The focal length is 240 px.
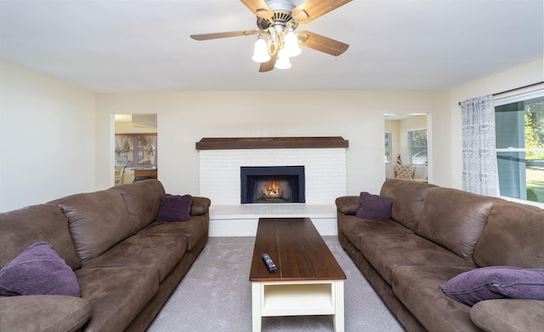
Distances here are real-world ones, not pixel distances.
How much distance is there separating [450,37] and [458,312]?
2.58 metres

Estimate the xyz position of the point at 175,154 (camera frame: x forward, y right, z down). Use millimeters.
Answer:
(4477, -1815, -216)

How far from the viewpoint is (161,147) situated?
4434mm

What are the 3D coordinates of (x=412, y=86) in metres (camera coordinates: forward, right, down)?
(4.14, 2.45, -1.38)

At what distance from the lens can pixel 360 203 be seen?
2992 millimetres

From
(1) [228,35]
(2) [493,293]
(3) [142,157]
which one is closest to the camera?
(2) [493,293]

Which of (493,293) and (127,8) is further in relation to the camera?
(127,8)

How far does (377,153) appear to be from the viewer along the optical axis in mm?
4492

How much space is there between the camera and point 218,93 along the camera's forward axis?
4434mm

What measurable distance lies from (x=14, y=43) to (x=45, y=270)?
2.77 meters

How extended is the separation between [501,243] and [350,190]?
3006 mm

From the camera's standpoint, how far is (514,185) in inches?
139

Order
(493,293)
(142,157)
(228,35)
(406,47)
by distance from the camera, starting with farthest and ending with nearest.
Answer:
(142,157), (406,47), (228,35), (493,293)

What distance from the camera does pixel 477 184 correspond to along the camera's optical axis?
3.74 m

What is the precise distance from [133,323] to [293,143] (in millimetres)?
3379

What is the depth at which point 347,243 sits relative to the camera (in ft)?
9.25

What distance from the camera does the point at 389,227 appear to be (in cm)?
247

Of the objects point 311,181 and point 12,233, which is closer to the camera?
point 12,233

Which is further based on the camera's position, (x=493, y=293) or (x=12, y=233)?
(x=12, y=233)

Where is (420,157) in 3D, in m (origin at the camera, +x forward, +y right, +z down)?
(7.29, 4.55, -0.27)

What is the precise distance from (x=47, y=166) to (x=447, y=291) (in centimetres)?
495

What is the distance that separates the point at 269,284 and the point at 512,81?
4.28m

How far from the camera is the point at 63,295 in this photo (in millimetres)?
1124
